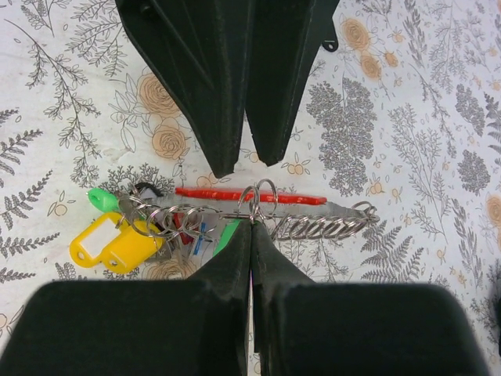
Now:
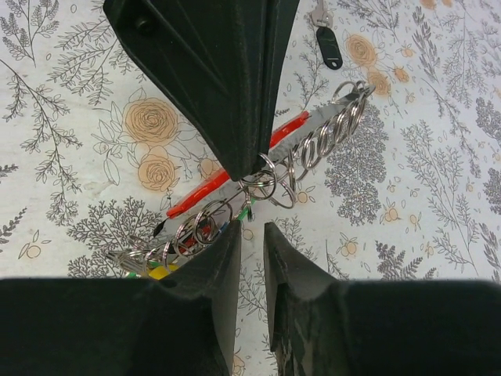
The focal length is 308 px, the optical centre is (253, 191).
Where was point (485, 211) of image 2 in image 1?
[458, 188]
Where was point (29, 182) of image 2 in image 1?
[53, 146]
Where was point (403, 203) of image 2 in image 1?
[387, 178]
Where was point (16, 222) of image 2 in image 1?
[44, 182]
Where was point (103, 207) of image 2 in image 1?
[121, 172]
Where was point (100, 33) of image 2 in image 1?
[113, 6]
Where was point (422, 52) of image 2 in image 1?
[411, 38]
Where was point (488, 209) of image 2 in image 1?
[460, 186]
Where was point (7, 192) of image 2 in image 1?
[34, 155]
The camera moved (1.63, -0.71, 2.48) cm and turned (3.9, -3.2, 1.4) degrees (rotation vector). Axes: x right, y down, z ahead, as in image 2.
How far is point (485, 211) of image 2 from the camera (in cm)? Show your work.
In image 1: (458, 188)
Lens distortion: small
With the camera's turn undone = (458, 188) rotated by (-3.9, 3.2, -1.4) degrees = (484, 204)
Parallax in y = 204 − 211 = -7 px, too small to triangulate
Depth ≈ 32.8 cm
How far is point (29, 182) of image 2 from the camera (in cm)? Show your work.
In image 1: (53, 146)
Lens distortion: small
With the camera's turn undone = (53, 146) rotated by (-3.9, 3.2, -1.4) degrees = (77, 173)
Parallax in x = 77 − 29 = 48 px
Pixels from centre = 77 − 253 = -176 px
Depth = (focal length × move right − pixels from centre × move ahead) ÷ parallax = (308 × 1.63 − (-176) × 2.48) ÷ 48 = (502.04 − (-436.48)) ÷ 48 = 938.52 ÷ 48 = 19.6 cm
